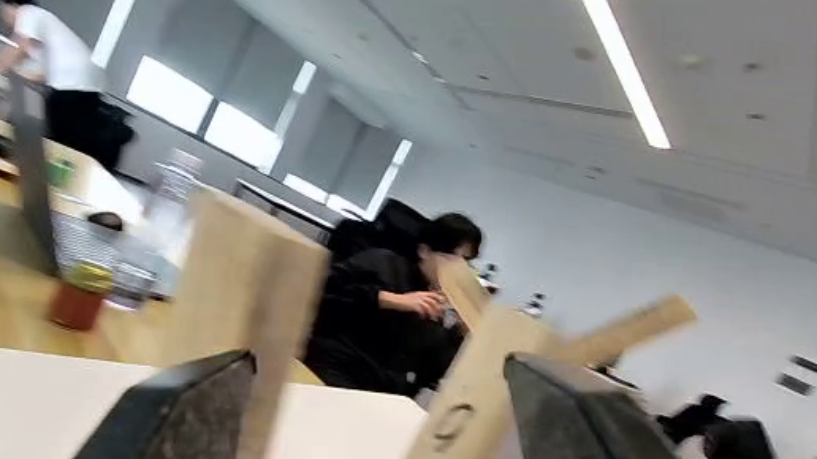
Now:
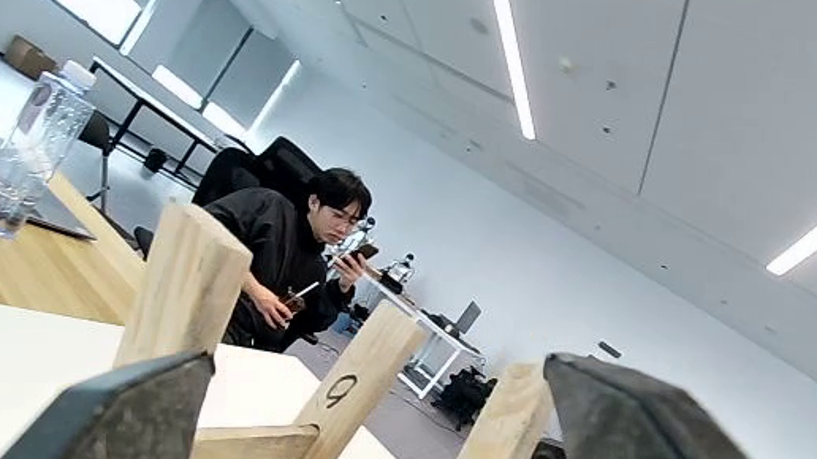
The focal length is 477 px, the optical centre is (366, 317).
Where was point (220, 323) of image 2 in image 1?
moved
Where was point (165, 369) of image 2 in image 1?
on the gripper
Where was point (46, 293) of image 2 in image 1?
[161, 354]
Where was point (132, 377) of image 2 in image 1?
on the gripper
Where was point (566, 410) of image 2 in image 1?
on the gripper
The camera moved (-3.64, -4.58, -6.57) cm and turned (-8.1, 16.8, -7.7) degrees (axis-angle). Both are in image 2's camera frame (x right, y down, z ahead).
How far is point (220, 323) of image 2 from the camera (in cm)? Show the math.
Same point in image 1: it moved, so can't triangulate
Depth ≈ 17.2 cm
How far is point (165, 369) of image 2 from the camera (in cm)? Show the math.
Same point in image 1: it moves with the camera, so can't triangulate
Depth ≈ 8.1 cm
